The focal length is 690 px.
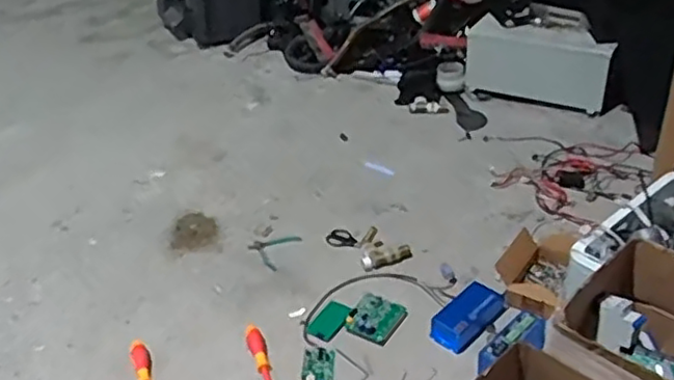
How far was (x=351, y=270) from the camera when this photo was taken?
5.033 ft

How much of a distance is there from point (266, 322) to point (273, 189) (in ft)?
1.542

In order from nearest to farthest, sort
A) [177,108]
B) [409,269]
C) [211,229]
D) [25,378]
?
[25,378] → [409,269] → [211,229] → [177,108]

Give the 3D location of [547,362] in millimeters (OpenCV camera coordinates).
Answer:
(307, 252, 985)

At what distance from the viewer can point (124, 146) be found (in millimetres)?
2056

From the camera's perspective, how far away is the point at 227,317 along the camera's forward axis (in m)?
1.484

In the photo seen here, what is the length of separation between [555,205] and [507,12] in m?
0.649

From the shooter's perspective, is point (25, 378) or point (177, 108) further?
point (177, 108)

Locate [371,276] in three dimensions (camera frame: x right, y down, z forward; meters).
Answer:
(0.076, 0.192, 1.517)

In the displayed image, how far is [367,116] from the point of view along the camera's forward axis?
6.644 feet

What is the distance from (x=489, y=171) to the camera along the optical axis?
1.782 meters

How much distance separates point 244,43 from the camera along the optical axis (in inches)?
98.88

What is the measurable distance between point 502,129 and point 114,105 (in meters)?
1.227

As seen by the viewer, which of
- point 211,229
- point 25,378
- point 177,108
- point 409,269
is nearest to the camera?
point 25,378

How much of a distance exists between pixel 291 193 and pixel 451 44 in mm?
713

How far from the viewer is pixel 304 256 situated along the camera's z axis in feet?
5.259

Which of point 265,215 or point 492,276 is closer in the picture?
point 492,276

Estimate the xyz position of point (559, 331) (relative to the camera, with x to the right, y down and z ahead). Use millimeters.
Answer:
(311, 198, 948)

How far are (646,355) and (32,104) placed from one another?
199.6 cm

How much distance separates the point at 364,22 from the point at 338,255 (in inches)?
39.28

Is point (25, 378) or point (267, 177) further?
point (267, 177)

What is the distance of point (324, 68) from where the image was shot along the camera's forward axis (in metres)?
2.300

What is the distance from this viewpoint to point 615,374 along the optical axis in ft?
2.967
